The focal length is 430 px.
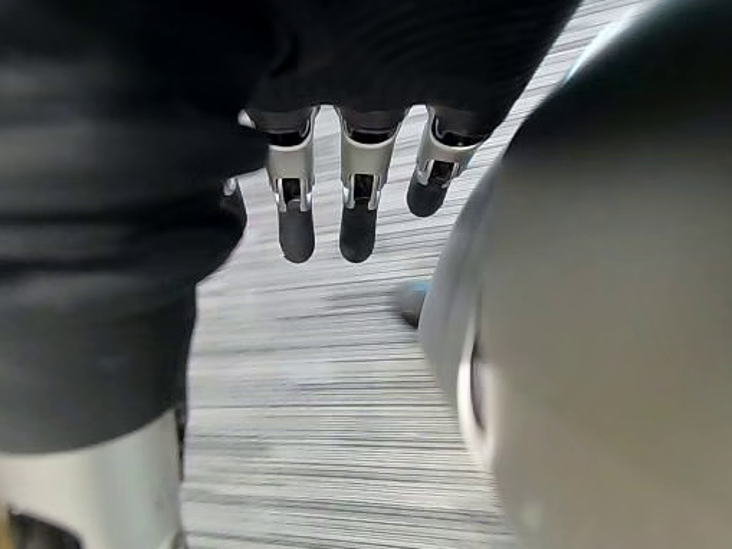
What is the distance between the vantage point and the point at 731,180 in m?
0.129

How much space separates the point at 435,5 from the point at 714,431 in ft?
0.483

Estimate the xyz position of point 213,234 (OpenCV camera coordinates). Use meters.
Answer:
(-0.021, -0.005, 0.057)

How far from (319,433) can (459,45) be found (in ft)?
1.953

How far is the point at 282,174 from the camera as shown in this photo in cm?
13.2

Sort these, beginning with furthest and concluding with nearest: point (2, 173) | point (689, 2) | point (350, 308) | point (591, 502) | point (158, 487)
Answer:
point (350, 308)
point (591, 502)
point (689, 2)
point (158, 487)
point (2, 173)

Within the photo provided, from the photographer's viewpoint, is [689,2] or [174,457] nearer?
[174,457]

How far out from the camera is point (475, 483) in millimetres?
528

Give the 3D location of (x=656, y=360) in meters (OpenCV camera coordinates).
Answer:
(0.091, 0.027, 0.144)

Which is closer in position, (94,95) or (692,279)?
(94,95)

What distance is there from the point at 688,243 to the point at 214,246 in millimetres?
141

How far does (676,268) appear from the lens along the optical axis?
0.456ft

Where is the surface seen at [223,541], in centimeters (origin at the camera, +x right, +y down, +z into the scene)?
(-20.6, 38.5, 61.8)

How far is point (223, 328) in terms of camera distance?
666 mm

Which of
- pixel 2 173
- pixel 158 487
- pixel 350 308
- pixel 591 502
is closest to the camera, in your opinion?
pixel 2 173

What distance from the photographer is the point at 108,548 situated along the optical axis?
0.061 meters

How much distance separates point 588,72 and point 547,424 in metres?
0.129

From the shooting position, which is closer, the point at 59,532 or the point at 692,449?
the point at 59,532

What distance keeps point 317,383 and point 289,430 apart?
79mm

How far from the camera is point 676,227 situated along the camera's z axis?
0.453 ft

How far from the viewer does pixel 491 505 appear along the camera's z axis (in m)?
0.520

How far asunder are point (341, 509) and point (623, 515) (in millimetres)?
493

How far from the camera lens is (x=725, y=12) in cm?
12.8
